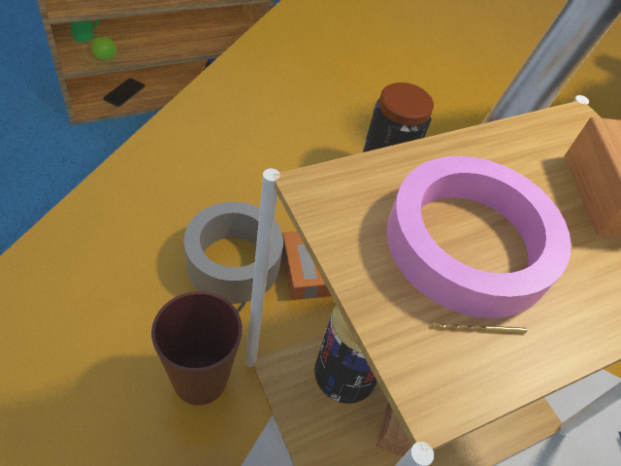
[request] What's the z-distance of the cup seen at (x=197, y=344) from the camera? Use inches. Tell me briefly.
[reply] Along the camera's viewing axis, the cup seen at (x=197, y=344) is 22.3 inches out.
[request] What's the z-distance of the point at (x=458, y=265) from the camera? Use inches. Tell me briefly.
[reply] Along the camera's viewing axis, the point at (x=458, y=265) is 12.1 inches out.
[request] What's the z-distance of the point at (x=18, y=225) from the camera? Use inches. Tell me briefly.
[reply] Along the camera's viewing axis, the point at (x=18, y=225) is 64.8 inches out.
[request] What's the z-distance of the point at (x=566, y=65) from the camera? Use inches. Tell me briefly.
[reply] Along the camera's viewing axis, the point at (x=566, y=65) is 22.3 inches out.
